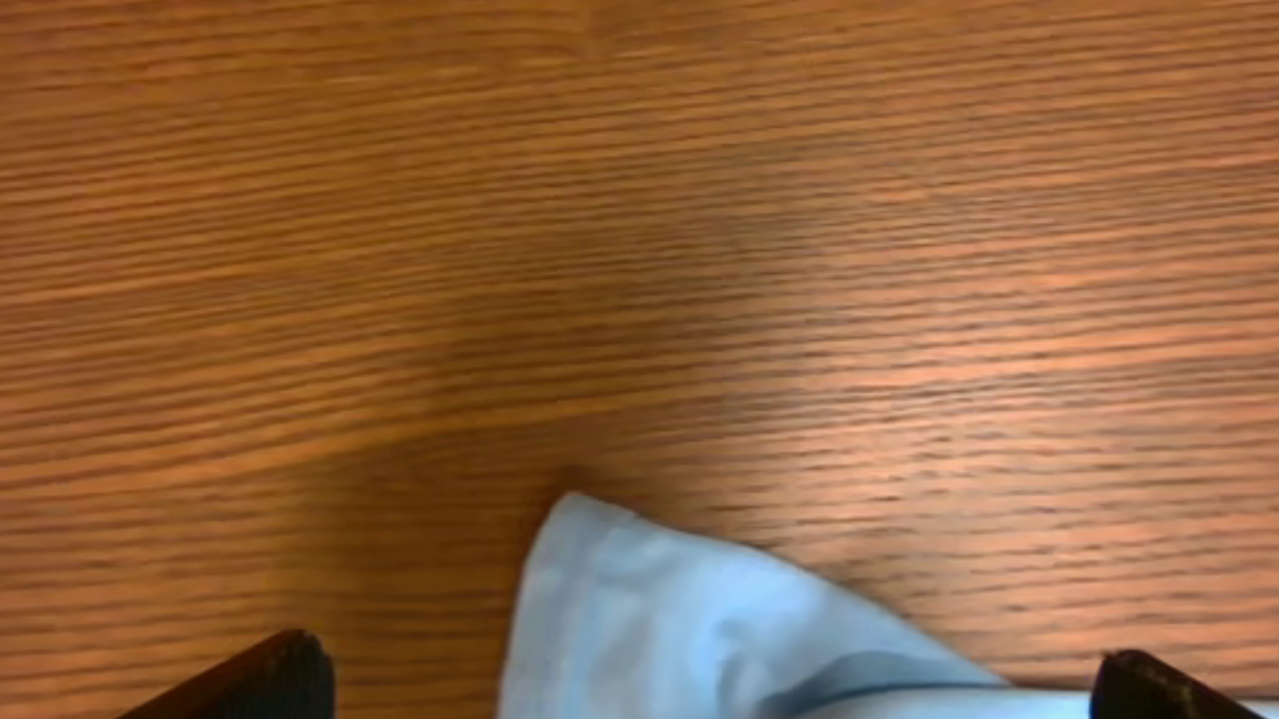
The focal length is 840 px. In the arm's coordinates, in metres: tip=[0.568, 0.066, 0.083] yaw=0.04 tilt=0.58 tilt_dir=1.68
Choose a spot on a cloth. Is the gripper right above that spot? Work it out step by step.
Cloth: pixel (733, 712)
Going straight down, the gripper lands at: (727, 592)
Gap right in the picture ≈ 0.001 m
Gap up in the picture ≈ -0.025 m
Picture right, in the arm's axes = (cos(yaw), sin(yaw)) = (cos(0.04), sin(0.04)) = (0.999, 0.040)
Picture up, in the arm's axes = (-sin(yaw), cos(yaw)) = (-0.040, 0.999)
Move = gap right × picture right + gap up × picture up = 0.001 × (0.999, 0.040) + (-0.025) × (-0.040, 0.999) = (0.002, -0.025) m
Goal = tip + move = (0.568, 0.066) + (0.002, -0.025) = (0.570, 0.041) m
Distance to move = √(0.002² + (-0.025)²) = 0.025 m
Lined up (within 0.02 m)? 0.025 ≥ 0.02, so no
